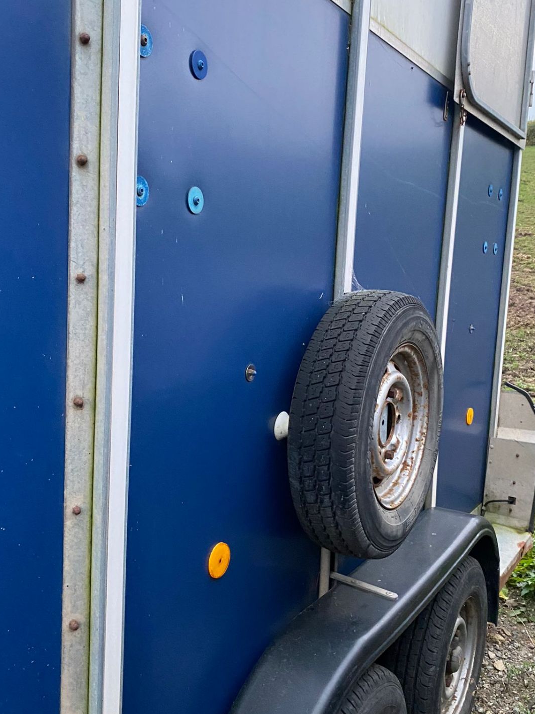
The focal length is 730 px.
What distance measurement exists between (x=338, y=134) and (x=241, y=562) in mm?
1087

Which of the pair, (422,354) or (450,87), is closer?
(422,354)

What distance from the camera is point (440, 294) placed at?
8.87 feet

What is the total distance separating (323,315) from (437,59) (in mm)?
1123

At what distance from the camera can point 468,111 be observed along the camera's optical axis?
8.80 ft

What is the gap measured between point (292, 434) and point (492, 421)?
234cm

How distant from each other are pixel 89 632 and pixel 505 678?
2650mm

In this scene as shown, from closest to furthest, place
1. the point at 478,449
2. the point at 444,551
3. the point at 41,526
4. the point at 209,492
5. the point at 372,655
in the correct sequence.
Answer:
1. the point at 41,526
2. the point at 209,492
3. the point at 372,655
4. the point at 444,551
5. the point at 478,449

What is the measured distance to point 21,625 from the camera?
3.69 feet

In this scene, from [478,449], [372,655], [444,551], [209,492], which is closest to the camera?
[209,492]

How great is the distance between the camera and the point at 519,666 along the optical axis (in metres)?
3.34

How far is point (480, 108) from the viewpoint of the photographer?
2778mm

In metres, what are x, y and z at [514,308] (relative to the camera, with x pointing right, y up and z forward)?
(4.83, 0.95, 14.06)

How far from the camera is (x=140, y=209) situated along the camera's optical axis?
4.02ft

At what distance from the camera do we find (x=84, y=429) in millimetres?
1183

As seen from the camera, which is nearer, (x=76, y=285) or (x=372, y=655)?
(x=76, y=285)

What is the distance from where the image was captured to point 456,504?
3260mm

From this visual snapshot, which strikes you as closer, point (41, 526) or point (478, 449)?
point (41, 526)

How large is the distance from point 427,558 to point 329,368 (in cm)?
94

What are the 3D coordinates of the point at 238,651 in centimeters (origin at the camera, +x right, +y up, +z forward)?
(-7, -67, 165)

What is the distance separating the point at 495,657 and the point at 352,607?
6.01 feet

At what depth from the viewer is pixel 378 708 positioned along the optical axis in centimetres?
184

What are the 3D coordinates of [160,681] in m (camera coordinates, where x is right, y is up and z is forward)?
(-0.20, -0.62, 1.39)
